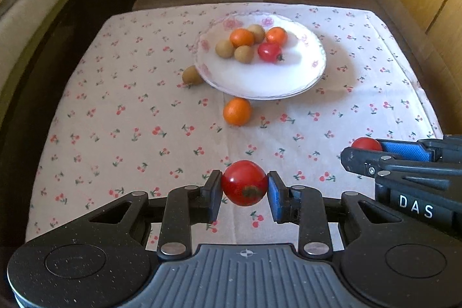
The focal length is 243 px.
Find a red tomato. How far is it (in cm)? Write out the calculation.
Location: (245, 183)
Opposite edges: (228, 167), (261, 199)
Apparent size = sqrt((261 - 228)**2 + (199 - 167)**2) = 46 px
True size ~ 2.8 cm
Distance from the camera = focal length * true size / apparent size = 243 * 2.8 / 46 = 14.8 cm
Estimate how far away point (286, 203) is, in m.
0.102
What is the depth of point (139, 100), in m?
0.304
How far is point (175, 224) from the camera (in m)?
0.072
